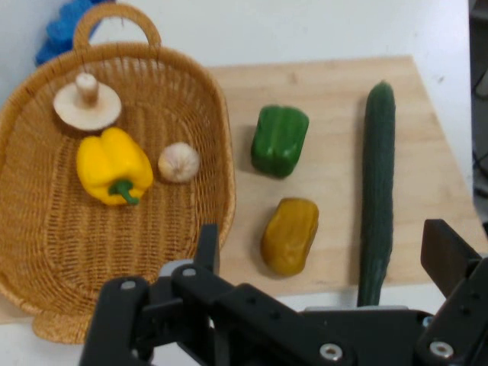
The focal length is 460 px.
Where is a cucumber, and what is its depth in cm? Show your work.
Position in the image: (378, 148)
Edge pixels: (362, 193), (392, 194)
Span in the image = √((392 − 362)² + (194 − 193)²) = 30 px
Actual span ≈ 3.4 cm
Distance from the camera = focal length × actual span ÷ span in the image = 460 × 3.4 ÷ 30 = 52.1 cm
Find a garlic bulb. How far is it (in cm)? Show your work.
Position in the image: (178, 163)
Edge pixels: (167, 179), (191, 146)
Span in the image = √((191 − 167)² + (179 − 146)²) = 41 px
Actual span ≈ 4.8 cm
Distance from the camera = focal length × actual span ÷ span in the image = 460 × 4.8 ÷ 41 = 53.9 cm
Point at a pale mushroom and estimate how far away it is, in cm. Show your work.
Position in the image: (88, 106)
Edge pixels: (68, 123), (107, 85)
Span in the image = √((107 − 68)² + (123 − 85)²) = 54 px
Actual span ≈ 7.2 cm
Distance from the camera = focal length × actual span ÷ span in the image = 460 × 7.2 ÷ 54 = 61.3 cm
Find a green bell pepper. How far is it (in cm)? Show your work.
Position in the image: (282, 127)
Edge pixels: (269, 174), (287, 106)
Span in the image = √((287 − 269)² + (174 − 106)²) = 70 px
Actual span ≈ 8.7 cm
Distance from the camera = focal length × actual span ÷ span in the image = 460 × 8.7 ÷ 70 = 57.2 cm
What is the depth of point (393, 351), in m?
0.10
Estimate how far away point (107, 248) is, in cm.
51.9
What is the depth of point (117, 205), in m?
0.55
